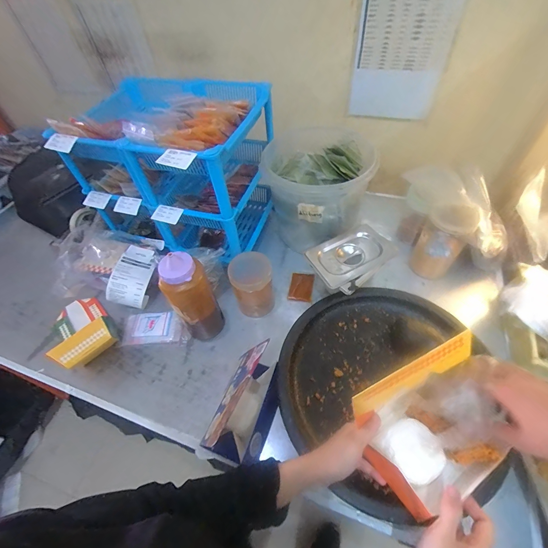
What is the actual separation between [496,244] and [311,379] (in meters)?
0.49

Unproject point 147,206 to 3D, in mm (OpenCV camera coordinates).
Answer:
(-280, -149, 644)

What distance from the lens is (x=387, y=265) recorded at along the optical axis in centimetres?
73.3

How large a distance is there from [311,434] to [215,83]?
755mm

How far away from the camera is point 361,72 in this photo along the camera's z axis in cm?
75.1

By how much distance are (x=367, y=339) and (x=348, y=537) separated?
0.89 meters

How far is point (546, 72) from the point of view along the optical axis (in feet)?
2.13

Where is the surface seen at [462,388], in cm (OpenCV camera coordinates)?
(23.2, 14.0, 35.8)

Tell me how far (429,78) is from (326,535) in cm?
145.0

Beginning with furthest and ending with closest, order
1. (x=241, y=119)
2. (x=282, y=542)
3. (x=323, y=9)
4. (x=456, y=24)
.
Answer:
(x=282, y=542) → (x=323, y=9) → (x=456, y=24) → (x=241, y=119)

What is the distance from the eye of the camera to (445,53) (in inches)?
26.42

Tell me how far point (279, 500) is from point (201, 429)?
211 millimetres

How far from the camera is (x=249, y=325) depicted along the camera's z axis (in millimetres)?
644

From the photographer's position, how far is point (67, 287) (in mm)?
687

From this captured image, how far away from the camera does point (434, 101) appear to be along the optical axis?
2.455 feet

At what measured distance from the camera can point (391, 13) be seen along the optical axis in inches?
25.74

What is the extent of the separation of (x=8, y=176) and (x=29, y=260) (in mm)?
309

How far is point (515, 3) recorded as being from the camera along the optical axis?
59.1cm

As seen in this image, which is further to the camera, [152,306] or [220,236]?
[220,236]

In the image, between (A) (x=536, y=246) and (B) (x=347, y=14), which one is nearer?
(A) (x=536, y=246)

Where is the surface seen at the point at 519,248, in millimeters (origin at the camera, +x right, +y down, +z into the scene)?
(569, -59, 676)

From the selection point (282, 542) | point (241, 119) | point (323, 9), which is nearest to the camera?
point (241, 119)
